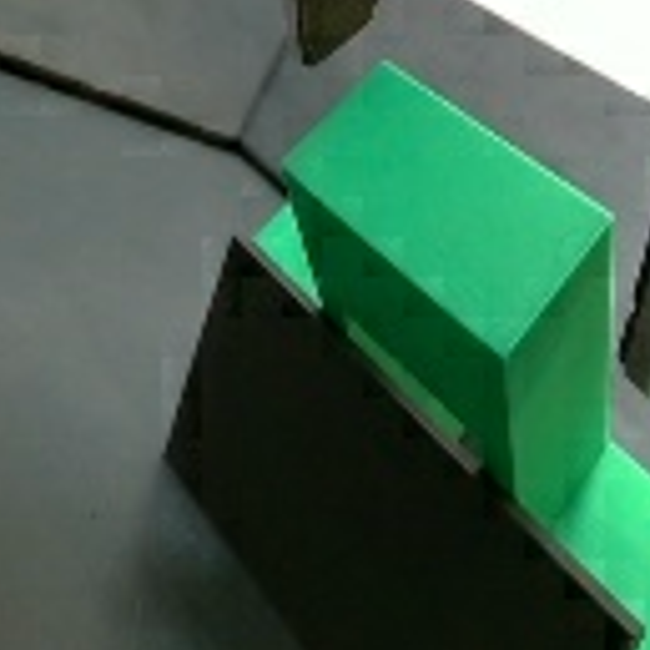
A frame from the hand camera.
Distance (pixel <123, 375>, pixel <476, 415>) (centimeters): 12.6
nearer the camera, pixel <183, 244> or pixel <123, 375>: pixel <123, 375>
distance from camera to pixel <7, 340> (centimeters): 22.4
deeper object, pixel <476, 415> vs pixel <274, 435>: pixel <274, 435>
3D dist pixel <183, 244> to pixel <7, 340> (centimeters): 13.5
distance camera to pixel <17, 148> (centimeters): 34.9
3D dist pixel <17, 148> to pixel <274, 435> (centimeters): 21.3
